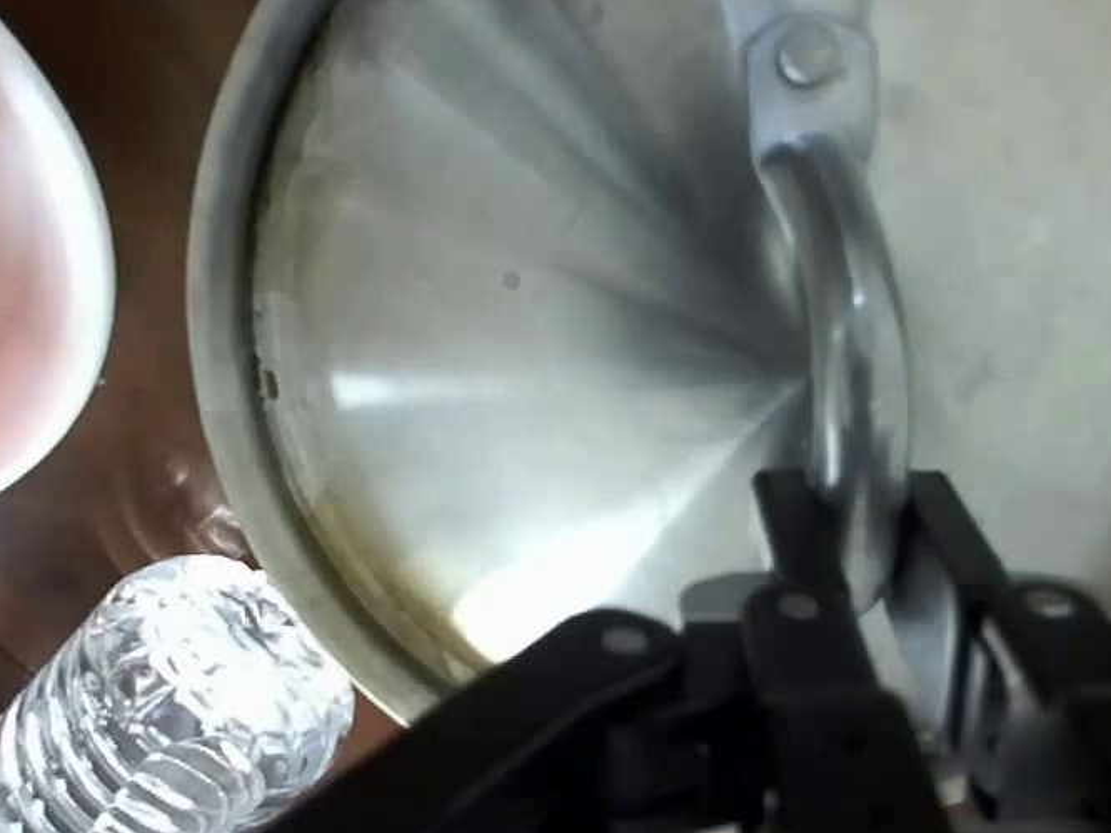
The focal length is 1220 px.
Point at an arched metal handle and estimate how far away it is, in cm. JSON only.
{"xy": [808, 57], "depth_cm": 17.2}
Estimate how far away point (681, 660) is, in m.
0.121
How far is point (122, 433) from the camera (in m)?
0.280
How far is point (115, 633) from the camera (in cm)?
26.7
